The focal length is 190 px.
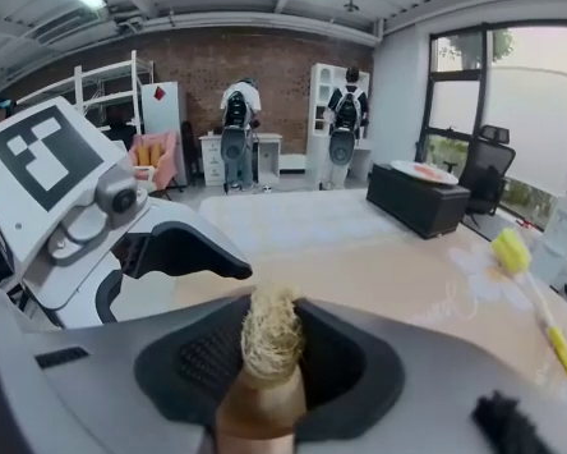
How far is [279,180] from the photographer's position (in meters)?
3.240

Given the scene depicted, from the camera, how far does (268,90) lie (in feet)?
8.915

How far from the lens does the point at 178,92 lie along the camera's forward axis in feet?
6.626

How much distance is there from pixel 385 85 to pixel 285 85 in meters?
1.791

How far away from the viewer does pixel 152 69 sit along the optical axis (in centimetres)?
204.7

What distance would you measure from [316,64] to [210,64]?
1801mm

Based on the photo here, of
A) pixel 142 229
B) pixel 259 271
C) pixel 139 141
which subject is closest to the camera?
pixel 142 229

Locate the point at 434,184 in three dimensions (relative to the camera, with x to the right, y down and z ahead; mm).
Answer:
(292, -73, 312)

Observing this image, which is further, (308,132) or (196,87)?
(308,132)

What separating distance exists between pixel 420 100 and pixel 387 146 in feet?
3.158

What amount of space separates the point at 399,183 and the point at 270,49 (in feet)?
11.277

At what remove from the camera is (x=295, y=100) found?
2.895 m

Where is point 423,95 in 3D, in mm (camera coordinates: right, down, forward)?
(2185, -1938, 2172)

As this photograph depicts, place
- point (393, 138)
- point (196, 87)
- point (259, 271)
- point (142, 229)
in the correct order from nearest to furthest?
1. point (142, 229)
2. point (259, 271)
3. point (196, 87)
4. point (393, 138)

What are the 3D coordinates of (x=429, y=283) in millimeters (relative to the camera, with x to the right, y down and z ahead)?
(208, 85, 238)

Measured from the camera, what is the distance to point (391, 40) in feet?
6.972

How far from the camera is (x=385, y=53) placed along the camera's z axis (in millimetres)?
2359

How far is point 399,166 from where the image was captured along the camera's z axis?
1.230ft

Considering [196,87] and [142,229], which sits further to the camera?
[196,87]

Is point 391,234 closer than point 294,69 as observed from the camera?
Yes

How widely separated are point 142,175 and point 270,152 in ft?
6.618

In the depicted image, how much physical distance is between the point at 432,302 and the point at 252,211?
1.151 feet

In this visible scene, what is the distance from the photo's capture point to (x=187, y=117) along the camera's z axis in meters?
2.622
